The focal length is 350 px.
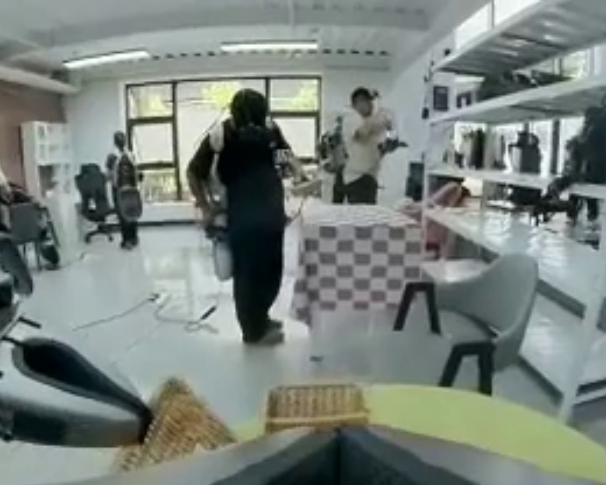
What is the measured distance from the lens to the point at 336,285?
1.80 m

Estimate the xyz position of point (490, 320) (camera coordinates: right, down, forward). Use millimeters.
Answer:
(640, 270, 1087)

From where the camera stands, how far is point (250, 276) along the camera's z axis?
2.05 m

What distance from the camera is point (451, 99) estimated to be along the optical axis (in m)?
5.36

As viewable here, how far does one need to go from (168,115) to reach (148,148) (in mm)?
547

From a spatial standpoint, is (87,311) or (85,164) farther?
(85,164)

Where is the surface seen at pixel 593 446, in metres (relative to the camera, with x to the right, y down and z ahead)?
(0.411, 0.298, 0.363)

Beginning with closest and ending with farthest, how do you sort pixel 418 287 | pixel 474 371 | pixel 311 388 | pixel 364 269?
pixel 311 388 → pixel 474 371 → pixel 418 287 → pixel 364 269

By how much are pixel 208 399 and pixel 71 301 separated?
198.2 cm

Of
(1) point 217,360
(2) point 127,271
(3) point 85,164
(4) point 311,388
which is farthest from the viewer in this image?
(3) point 85,164

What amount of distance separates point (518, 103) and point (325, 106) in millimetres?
3590

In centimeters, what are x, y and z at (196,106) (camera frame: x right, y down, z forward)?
(-149.5, -188.7, 471.6)

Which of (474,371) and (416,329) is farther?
(416,329)

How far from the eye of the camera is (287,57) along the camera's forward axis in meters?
4.60

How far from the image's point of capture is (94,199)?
15.405 ft

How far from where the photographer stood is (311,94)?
4.75 m

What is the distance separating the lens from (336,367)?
189.6 centimetres

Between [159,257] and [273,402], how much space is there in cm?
404.6

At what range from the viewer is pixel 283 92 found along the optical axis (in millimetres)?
4740

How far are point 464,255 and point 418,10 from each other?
2.87m

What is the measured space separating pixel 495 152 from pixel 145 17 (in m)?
5.21

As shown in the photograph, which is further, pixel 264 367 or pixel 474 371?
pixel 264 367

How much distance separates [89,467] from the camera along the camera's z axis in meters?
1.22
